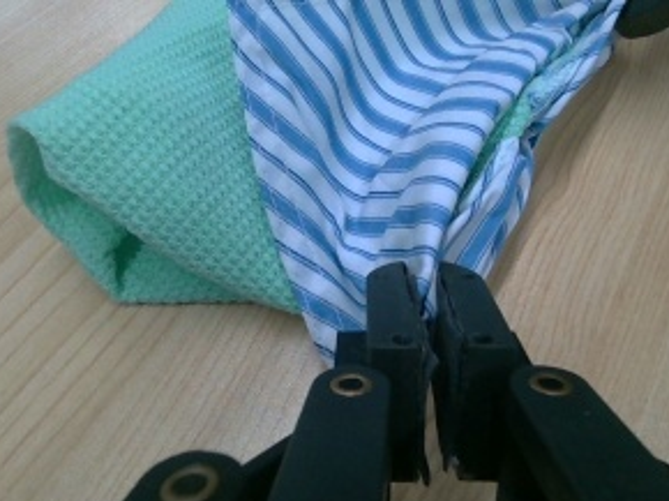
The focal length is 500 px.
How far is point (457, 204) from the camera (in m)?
0.11
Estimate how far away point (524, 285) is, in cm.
13.1
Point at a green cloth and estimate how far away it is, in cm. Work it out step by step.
Location: (144, 174)
Endpoints: (28, 208), (249, 154)
Size in pixels = sqrt((249 - 28)^2 + (208 - 154)^2) = 228 px
Actual size: about 5.4 cm
Depth = focal length * actual size / size in pixels = 500 * 5.4 / 228 = 11.8 cm
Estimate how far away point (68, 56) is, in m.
0.18
